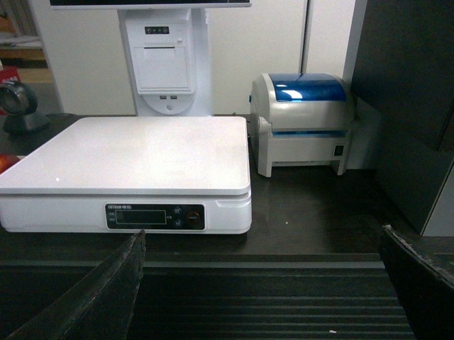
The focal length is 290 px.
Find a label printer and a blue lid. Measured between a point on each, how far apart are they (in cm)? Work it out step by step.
Label printer: at (301, 112), depth ≈ 49.5 cm
Blue lid: at (311, 91), depth ≈ 50.0 cm
Difference in the image plane ≈ 4.2 cm
Depth difference = 50.0 − 49.5 = 0.5 cm
Straight-line distance = √(difference in the image plane² + depth difference²) = √(4.2² + 0.5²) = 4.2 cm
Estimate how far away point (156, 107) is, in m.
0.661
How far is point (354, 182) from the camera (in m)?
0.541
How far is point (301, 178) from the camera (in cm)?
55.5
